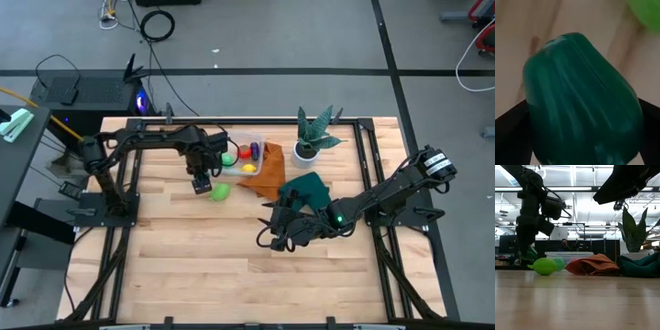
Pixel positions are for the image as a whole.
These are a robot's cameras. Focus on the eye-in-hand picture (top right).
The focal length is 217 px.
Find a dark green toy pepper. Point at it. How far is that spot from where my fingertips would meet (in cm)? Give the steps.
Where the fingertips would meet: pixel (583, 109), depth ≈ 11.0 cm
Dark green toy pepper: pixel (582, 116), depth ≈ 7.0 cm
Forward = object depth − fingertip depth = 7.0 − 11.0 = -4.0 cm
Right of the fingertips ≈ -0.4 cm
Down from the fingertips ≈ -0.5 cm
Total distance = √(forward² + right² + down²) = √((-4.0)² + (-0.4)² + (-0.5)²) = 4.1 cm
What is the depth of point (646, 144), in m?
0.087
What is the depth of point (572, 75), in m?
0.072
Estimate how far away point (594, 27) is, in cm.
14.5
